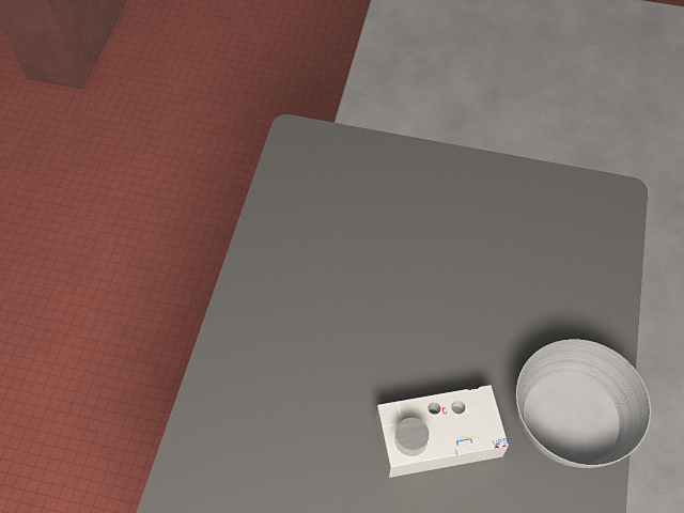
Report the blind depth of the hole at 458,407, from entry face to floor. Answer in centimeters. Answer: 1.5cm
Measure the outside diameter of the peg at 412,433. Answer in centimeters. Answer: 2.9cm
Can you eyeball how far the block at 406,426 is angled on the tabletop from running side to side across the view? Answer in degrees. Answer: 10 deg
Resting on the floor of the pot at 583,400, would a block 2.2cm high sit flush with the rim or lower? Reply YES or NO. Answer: YES
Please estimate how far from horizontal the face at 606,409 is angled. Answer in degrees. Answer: 0 deg
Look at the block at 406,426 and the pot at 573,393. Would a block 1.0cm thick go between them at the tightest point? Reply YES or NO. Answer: YES
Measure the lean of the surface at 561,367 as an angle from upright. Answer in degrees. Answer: 22 deg
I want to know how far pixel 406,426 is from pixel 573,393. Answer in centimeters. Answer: 17.9cm
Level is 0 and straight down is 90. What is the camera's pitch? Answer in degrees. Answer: 60 deg
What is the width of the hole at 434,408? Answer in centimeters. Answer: 1.2cm
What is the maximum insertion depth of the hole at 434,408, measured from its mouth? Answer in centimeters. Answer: 2.0cm
